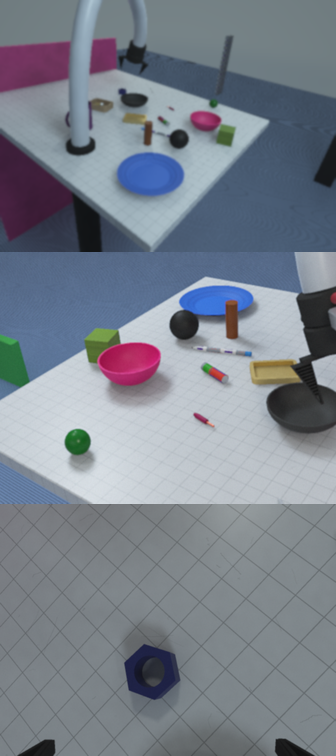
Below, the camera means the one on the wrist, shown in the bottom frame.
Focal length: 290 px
the nut located at (137, 675) distance from lens: 9.1 inches
the spot at (106, 724) depth (from camera): 9.7 inches
direct distance the nut located at (137, 675)–the spot at (56, 654): 3.5 inches
depth of the spot at (30, 660): 10.8 inches
the spot at (305, 707) vs the spot at (92, 540) farther: The spot at (92, 540)
